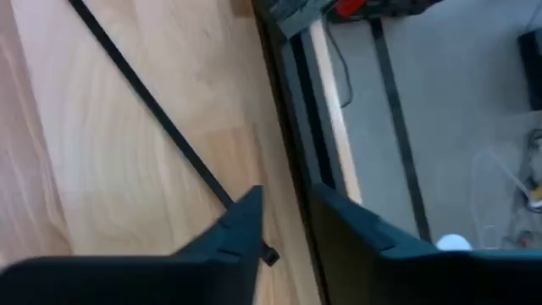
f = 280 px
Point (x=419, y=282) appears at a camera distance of 4 cm.
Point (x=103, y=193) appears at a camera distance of 12 cm.
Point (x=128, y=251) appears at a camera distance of 13 cm.
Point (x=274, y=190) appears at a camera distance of 15 cm.
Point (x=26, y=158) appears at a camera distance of 11 cm.
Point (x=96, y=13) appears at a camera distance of 12 cm.
